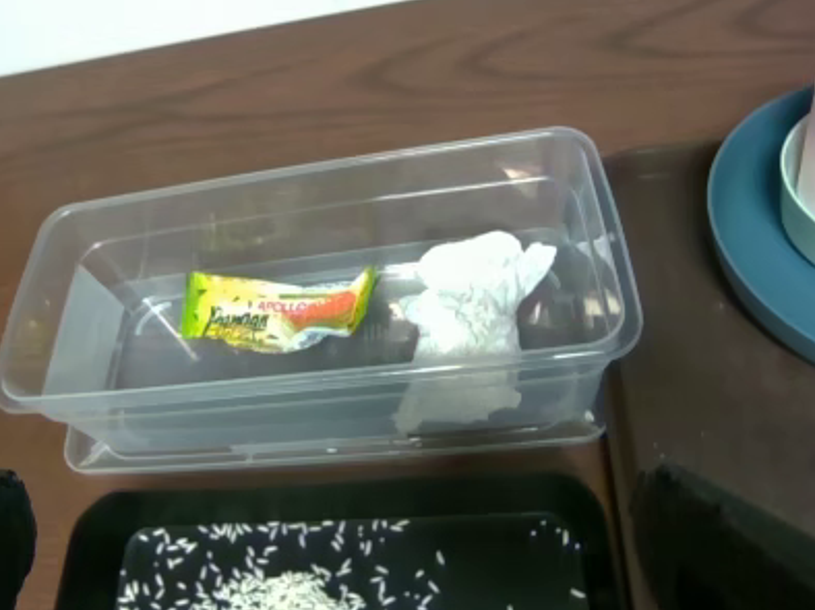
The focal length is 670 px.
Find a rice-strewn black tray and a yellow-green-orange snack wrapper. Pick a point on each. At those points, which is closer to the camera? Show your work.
Rice-strewn black tray: at (514, 530), depth ≈ 34.0 cm
Yellow-green-orange snack wrapper: at (269, 317), depth ≈ 42.1 cm
Compare the depths: 34.0 < 42.1
Closer: rice-strewn black tray
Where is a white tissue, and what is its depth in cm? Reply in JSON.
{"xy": [480, 273], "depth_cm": 39.0}
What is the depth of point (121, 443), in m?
0.39
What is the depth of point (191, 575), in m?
0.37
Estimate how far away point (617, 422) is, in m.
0.36
